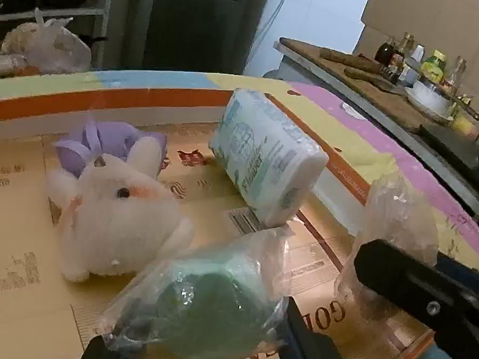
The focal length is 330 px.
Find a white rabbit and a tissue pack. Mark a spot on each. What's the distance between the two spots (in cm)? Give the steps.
White rabbit: pixel (119, 220), depth: about 12.7 cm
Tissue pack: pixel (264, 155), depth: about 18.0 cm
Offset across the image: about 7.4 cm
Depth offset = 18.0 - 12.7 = 5.3 cm
Distance = sqrt(offset across the image^2 + depth offset^2) = sqrt(7.4^2 + 5.3^2) = 9.1 cm
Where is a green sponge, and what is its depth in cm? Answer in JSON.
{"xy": [210, 312], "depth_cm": 9.3}
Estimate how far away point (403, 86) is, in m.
1.054
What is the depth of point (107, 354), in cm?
8.5
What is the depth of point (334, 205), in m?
0.226
